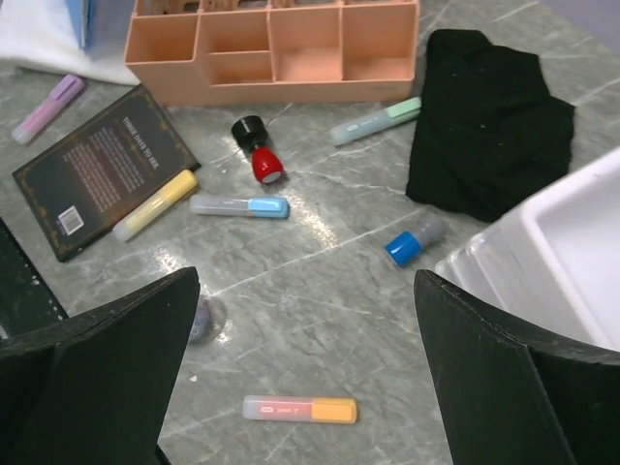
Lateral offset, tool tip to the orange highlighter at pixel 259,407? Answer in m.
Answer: 0.056 m left
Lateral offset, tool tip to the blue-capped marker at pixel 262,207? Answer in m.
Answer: 0.061 m left
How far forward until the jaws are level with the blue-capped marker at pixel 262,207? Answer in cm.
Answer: 22.2 cm
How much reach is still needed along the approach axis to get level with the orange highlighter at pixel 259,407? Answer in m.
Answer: 0.030 m
